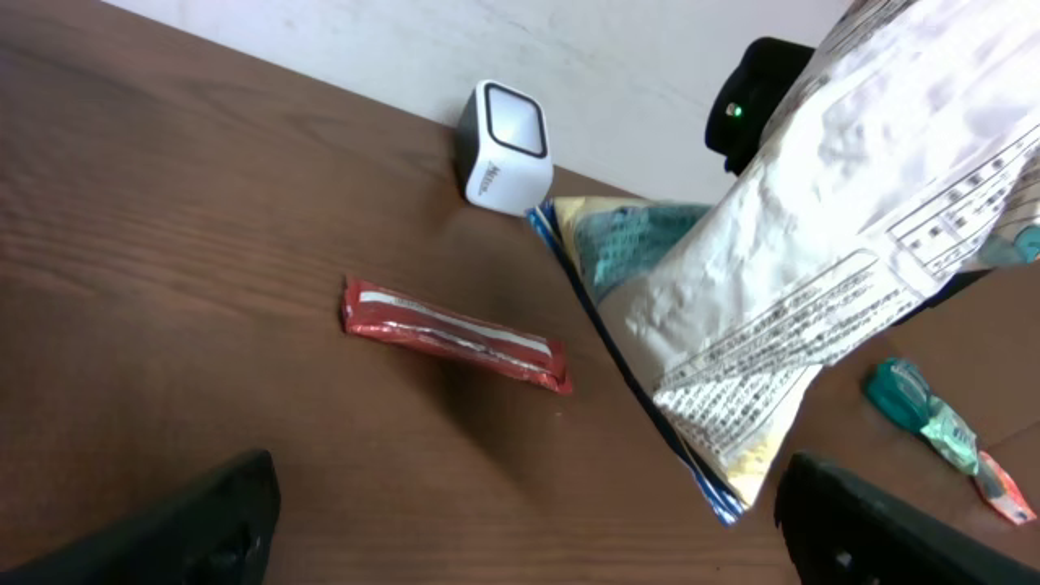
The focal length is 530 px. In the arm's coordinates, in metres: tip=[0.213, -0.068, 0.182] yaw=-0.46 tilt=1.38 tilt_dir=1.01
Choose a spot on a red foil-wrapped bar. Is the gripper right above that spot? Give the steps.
Red foil-wrapped bar: pixel (457, 332)
Going straight down, the gripper lands: below the image
Gap right in the image ≈ 0.045 m
Gap up in the image ≈ 0.236 m
Image right, in the arm's axes = (cos(yaw), sin(yaw)) = (cos(-0.46), sin(-0.46)) = (0.896, -0.444)
Image up, in the arm's axes = (-sin(yaw), cos(yaw)) = (0.444, 0.896)
Move = gap right × image right + gap up × image up = 0.045 × (0.896, -0.444) + 0.236 × (0.444, 0.896) = (0.145, 0.191) m
Target = tip + move = (0.213, -0.068) + (0.145, 0.191) = (0.358, 0.123) m
Distance to move = √(0.145² + 0.191²) = 0.240 m
Lined up (within 0.02 m)? 0.240 ≥ 0.02, so no
